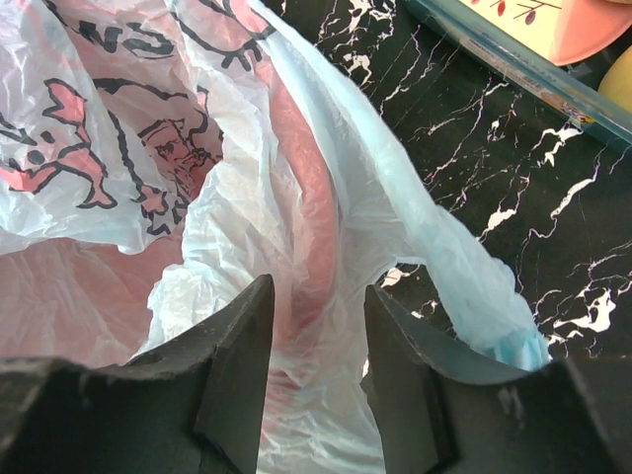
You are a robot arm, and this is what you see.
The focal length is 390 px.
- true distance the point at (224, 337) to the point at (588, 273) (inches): 15
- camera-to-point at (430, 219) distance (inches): 5
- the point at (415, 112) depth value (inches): 14
